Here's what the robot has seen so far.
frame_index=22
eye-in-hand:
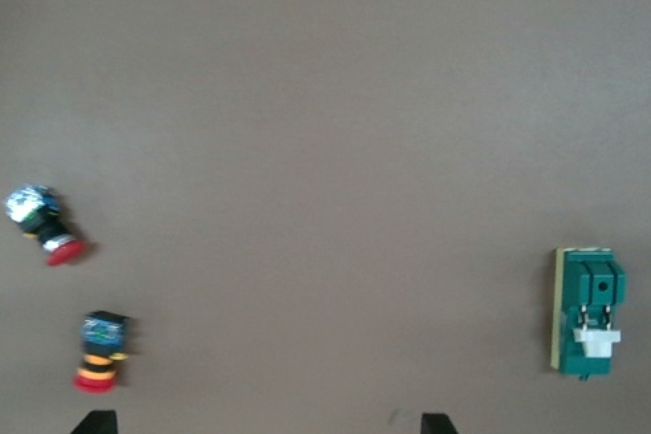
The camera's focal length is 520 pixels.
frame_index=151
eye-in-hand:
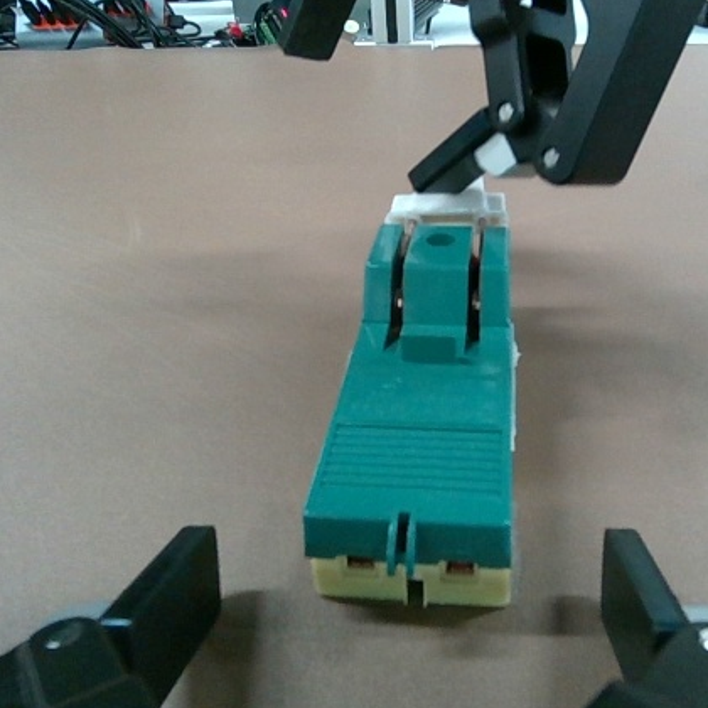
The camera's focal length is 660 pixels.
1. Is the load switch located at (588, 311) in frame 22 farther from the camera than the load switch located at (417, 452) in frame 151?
Yes
